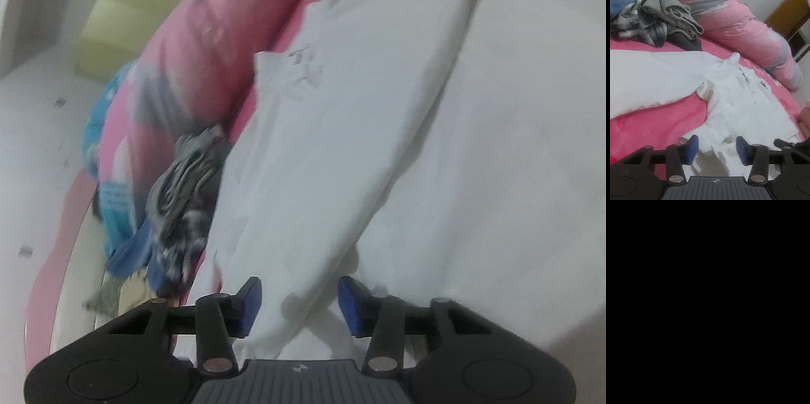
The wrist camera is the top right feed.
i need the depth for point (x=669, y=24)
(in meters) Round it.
0.32 m
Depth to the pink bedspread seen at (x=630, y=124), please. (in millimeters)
140 mm
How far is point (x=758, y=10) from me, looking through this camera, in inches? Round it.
79 in
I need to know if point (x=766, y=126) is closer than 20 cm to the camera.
no
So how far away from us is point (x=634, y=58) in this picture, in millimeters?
206 mm
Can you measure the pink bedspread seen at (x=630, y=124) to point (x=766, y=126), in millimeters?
301 mm
